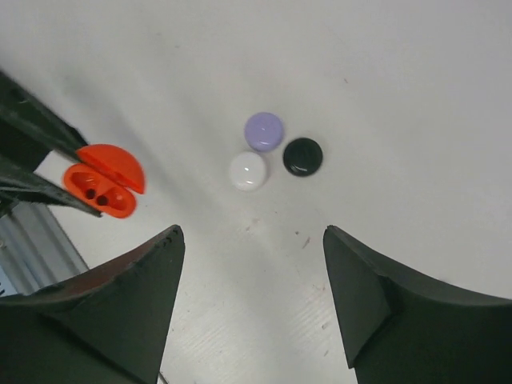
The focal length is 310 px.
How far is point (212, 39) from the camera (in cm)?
43.0
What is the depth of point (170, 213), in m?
0.40
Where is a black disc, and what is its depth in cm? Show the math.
Pixel: (302, 156)
Opposite edges: (283, 157), (322, 157)
Span in the image = 322 - 283 = 39 px
Physical span ≈ 4.7 cm
Depth = focal length × physical span / span in the image = 310 × 4.7 / 39 = 37.4 cm
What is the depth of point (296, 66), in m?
0.41
